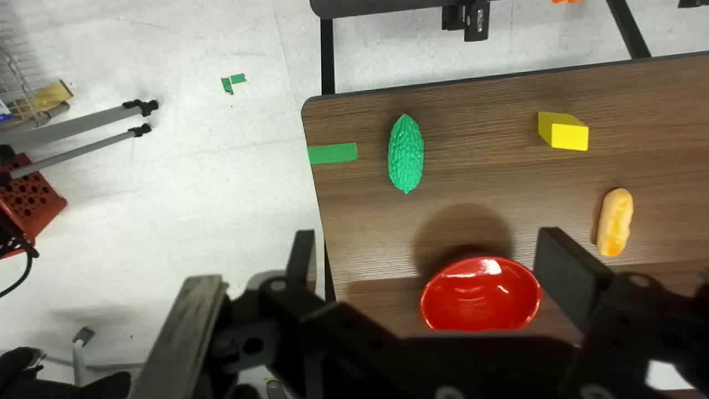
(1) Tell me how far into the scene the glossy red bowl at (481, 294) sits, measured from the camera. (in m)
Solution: approx. 0.613 m
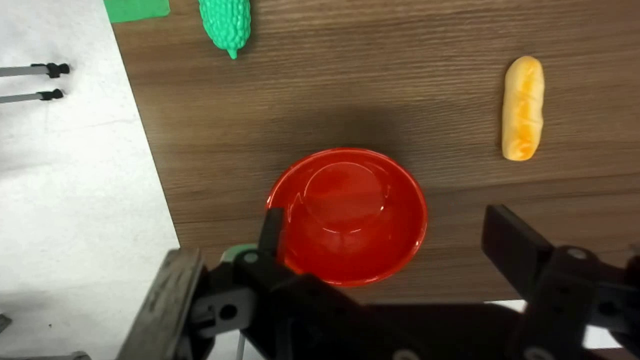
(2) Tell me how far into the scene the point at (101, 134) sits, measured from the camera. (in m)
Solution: approx. 1.187 m
